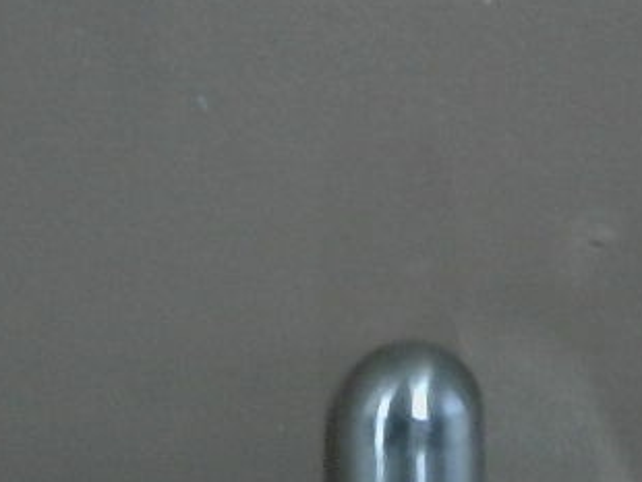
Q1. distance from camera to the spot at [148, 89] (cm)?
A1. About 16.6 cm

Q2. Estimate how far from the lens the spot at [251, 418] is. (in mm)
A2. About 180 mm

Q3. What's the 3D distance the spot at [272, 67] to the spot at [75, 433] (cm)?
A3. About 7.5 cm

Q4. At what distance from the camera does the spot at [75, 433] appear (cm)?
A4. About 18.1 cm

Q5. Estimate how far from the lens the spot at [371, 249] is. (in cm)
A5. About 17.2 cm

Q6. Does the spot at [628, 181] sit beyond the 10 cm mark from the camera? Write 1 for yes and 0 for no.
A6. 1

